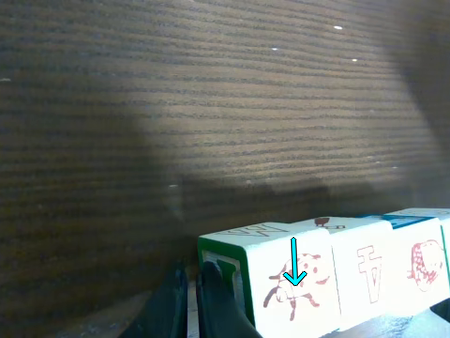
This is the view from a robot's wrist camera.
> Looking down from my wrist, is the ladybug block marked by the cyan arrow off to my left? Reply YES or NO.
NO
